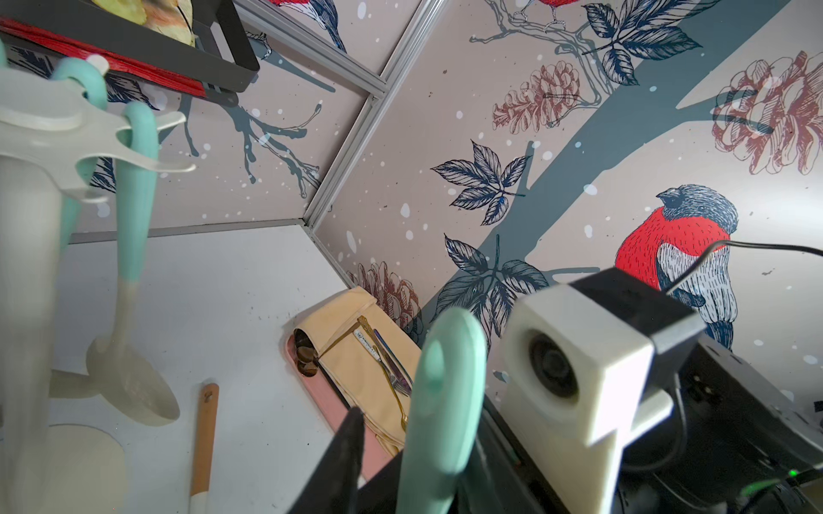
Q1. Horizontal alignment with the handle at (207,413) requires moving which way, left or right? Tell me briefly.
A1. To grasp the handle at (207,413), the jaws have to slide left.

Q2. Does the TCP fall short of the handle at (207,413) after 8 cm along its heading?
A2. Yes.

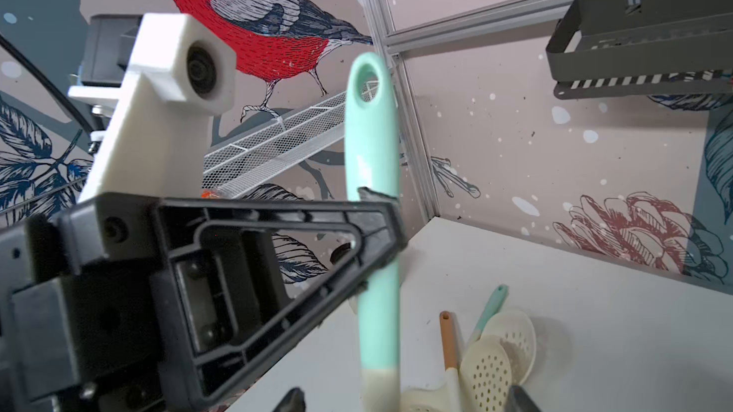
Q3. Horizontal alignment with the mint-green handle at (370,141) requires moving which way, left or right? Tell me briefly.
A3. To grasp the mint-green handle at (370,141), the jaws have to slide left.

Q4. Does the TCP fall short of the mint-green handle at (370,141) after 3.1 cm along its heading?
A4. Yes.

